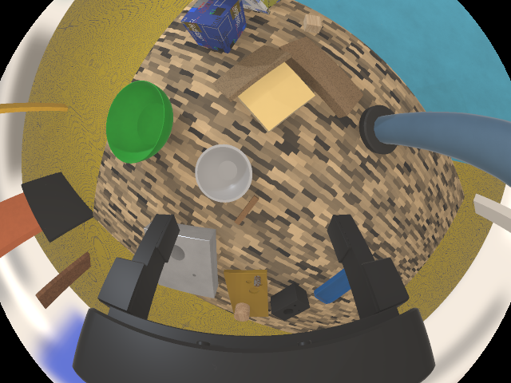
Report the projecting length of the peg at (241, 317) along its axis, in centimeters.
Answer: 3.5
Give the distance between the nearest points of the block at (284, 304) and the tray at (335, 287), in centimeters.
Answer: 2.0
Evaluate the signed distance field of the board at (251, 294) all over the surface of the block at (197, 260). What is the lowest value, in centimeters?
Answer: 1.6
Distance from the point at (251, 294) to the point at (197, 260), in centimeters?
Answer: 15.6
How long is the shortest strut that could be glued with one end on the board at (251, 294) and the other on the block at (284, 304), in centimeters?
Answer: 0.7
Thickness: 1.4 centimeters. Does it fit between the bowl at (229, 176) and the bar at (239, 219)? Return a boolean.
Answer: True
